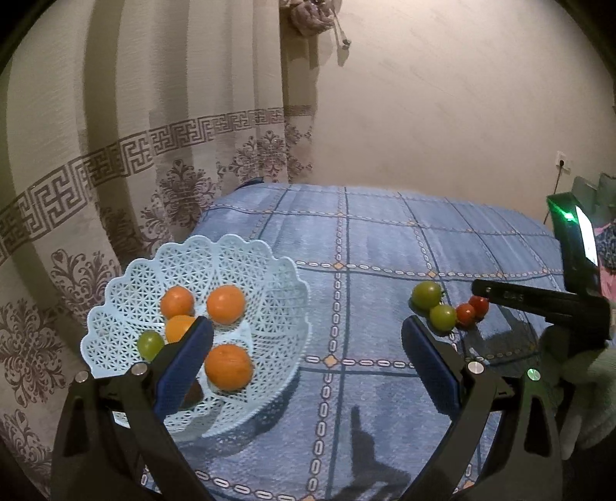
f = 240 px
Distance from camera: which is greater, the point at (375, 185) or the point at (338, 443)? -> point at (375, 185)
Checking: how far is the point at (123, 237) from my camera right now? (in inches) -> 10.9
Is the point at (298, 160) nearer to the point the photo was taken from than the point at (390, 385)? -> Nope.
Who's farther from the camera here, the point at (246, 118) or the point at (340, 147)? -> point at (340, 147)
